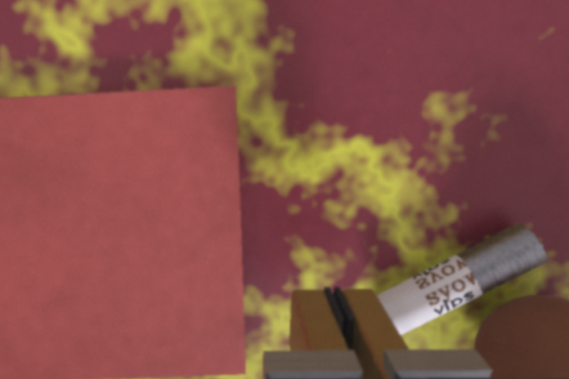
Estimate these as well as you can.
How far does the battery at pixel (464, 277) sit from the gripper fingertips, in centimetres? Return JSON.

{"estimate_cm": 4.5}

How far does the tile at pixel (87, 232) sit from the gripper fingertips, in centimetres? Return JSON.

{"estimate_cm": 7.8}

